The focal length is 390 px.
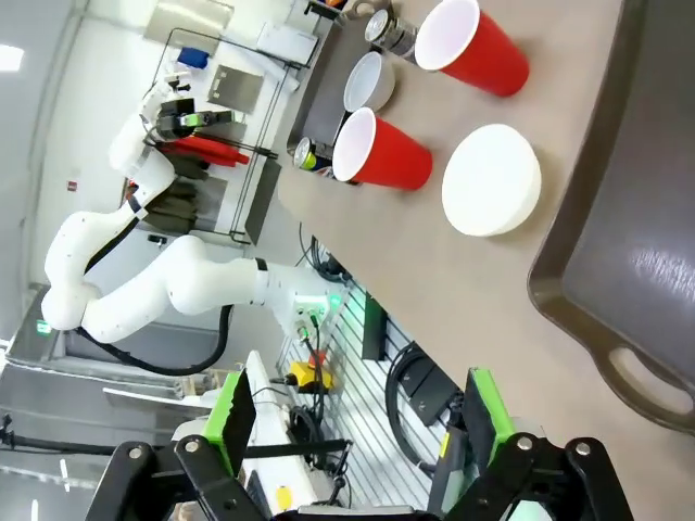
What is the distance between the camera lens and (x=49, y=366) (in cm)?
342.1

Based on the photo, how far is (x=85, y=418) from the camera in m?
3.220

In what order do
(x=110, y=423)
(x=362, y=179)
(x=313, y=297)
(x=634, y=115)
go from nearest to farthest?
1. (x=634, y=115)
2. (x=362, y=179)
3. (x=313, y=297)
4. (x=110, y=423)

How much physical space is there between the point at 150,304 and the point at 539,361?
29.39 inches

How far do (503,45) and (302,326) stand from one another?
77.4 centimetres

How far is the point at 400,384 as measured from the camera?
2.291ft

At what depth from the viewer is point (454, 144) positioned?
473 mm

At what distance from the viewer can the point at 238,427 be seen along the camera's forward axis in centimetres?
11.2

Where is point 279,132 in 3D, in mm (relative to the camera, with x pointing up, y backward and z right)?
(1292, -3543, -694)

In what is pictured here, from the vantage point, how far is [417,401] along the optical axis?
2.099 ft

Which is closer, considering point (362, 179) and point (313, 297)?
point (362, 179)

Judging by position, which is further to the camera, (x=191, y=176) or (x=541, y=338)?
(x=191, y=176)

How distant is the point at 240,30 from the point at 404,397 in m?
3.351

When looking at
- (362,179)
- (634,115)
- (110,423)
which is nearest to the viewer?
(634,115)

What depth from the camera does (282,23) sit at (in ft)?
9.712

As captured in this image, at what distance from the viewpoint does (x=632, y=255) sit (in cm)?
26.2

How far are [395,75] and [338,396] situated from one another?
69.0 centimetres

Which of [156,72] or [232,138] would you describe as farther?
[232,138]

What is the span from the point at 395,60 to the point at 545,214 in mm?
439

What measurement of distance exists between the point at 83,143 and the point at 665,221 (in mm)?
3986

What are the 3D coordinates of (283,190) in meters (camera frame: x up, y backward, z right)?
(0.207, -1.009, -0.181)

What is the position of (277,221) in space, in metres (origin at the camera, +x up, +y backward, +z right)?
(0.408, -3.337, -0.650)

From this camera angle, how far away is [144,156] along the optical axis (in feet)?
2.540
